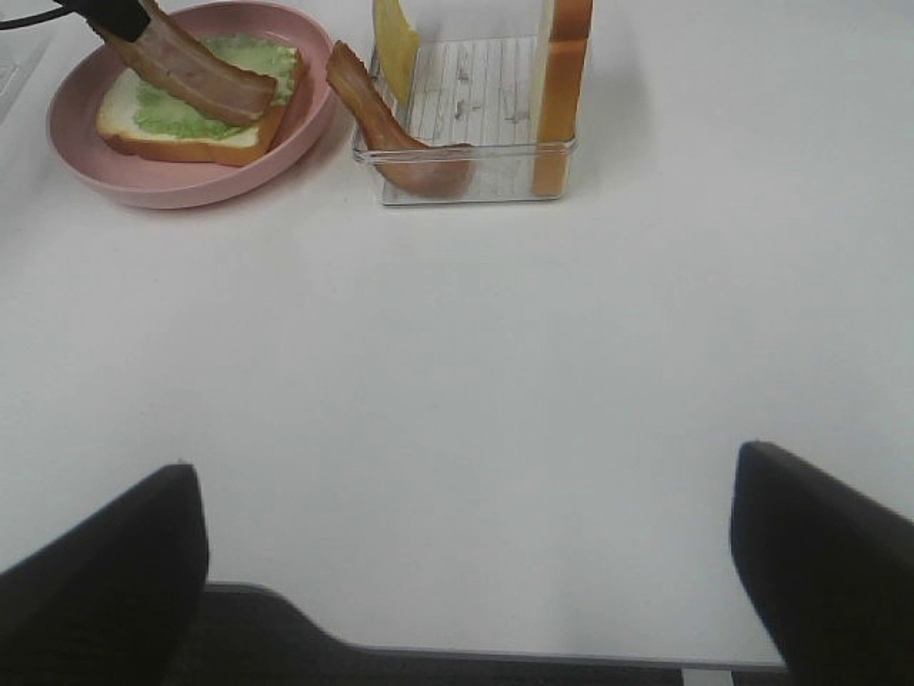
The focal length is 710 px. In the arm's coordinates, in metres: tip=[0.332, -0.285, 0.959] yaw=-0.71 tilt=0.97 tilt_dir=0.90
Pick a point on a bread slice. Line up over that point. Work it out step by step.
Bread slice: at (243, 146)
Going straight down, the gripper lands: below the picture
Gap right in the picture: about -0.143 m
Gap up in the picture: about 0.315 m
Picture right, in the arm's axes = (cos(yaw), sin(yaw)) = (cos(-0.71), sin(-0.71)) = (0.758, -0.652)
Picture up, in the arm's axes = (-sin(yaw), cos(yaw)) = (0.652, 0.758)
Move = gap right * picture right + gap up * picture up = -0.143 * (0.758, -0.652) + 0.315 * (0.652, 0.758) = (0.097, 0.332) m
Target = tip + move = (0.332, -0.285) + (0.097, 0.332) = (0.429, 0.047) m
Distance to move = sqrt(0.097^2 + 0.332^2) = 0.346 m
Lined up already (within 0.02 m)? 0.346 >= 0.02, so no
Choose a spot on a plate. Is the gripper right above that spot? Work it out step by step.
Plate: at (137, 182)
Going straight down, the gripper lands: below the picture
Gap right in the picture: about -0.220 m
Gap up in the picture: about 0.311 m
Picture right, in the arm's axes = (cos(yaw), sin(yaw)) = (cos(-0.71), sin(-0.71)) = (0.758, -0.652)
Picture up, in the arm's axes = (-sin(yaw), cos(yaw)) = (0.652, 0.758)
Move = gap right * picture right + gap up * picture up = -0.220 * (0.758, -0.652) + 0.311 * (0.652, 0.758) = (0.036, 0.379) m
Target = tip + move = (0.332, -0.285) + (0.036, 0.379) = (0.368, 0.094) m
Distance to move = sqrt(0.036^2 + 0.379^2) = 0.381 m
Lined up (within 0.02 m)? 0.381 >= 0.02, so no
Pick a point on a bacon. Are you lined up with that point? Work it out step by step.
Bacon: at (166, 56)
Going straight down, the gripper lands: below the picture
Gap right in the picture: about -0.181 m
Gap up in the picture: about 0.344 m
Picture right, in the arm's axes = (cos(yaw), sin(yaw)) = (cos(-0.71), sin(-0.71)) = (0.758, -0.652)
Picture up, in the arm's axes = (-sin(yaw), cos(yaw)) = (0.652, 0.758)
Move = gap right * picture right + gap up * picture up = -0.181 * (0.758, -0.652) + 0.344 * (0.652, 0.758) = (0.087, 0.379) m
Target = tip + move = (0.332, -0.285) + (0.087, 0.379) = (0.419, 0.094) m
Distance to move = sqrt(0.087^2 + 0.379^2) = 0.389 m
Lined up (within 0.02 m)? 0.389 >= 0.02, so no
